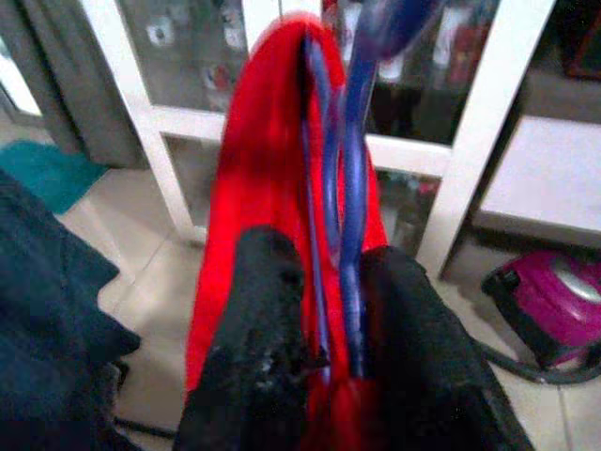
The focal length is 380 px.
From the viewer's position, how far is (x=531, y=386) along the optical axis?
32.11 inches

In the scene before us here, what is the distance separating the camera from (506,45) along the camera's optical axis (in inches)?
20.53

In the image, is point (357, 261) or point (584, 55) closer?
point (357, 261)

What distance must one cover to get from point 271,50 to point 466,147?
574 mm

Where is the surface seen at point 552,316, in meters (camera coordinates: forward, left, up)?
(0.735, -0.489, -0.184)

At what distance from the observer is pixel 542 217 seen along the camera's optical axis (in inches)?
27.71

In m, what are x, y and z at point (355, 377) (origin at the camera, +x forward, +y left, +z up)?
(0.079, -0.011, -0.032)

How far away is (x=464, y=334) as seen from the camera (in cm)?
6.4

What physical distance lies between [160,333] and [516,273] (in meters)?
0.83

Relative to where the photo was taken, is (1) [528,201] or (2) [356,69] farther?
(1) [528,201]

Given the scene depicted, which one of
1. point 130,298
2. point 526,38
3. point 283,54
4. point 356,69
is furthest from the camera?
point 130,298

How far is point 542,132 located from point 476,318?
48.5cm

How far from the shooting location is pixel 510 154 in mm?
632

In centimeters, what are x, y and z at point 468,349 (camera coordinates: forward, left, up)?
(6.2, -2.7, -2.1)

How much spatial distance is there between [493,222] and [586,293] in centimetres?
21.7

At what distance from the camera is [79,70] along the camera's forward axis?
114.6cm

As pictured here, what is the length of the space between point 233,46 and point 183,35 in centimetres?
10.4

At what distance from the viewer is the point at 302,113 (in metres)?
0.17

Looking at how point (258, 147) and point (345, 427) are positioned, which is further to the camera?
point (258, 147)

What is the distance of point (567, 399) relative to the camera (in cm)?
80.5

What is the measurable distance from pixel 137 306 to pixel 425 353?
1038 millimetres

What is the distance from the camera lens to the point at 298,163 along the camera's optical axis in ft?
0.56

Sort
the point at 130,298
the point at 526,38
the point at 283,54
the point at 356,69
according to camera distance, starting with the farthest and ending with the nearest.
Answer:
the point at 130,298 → the point at 526,38 → the point at 283,54 → the point at 356,69
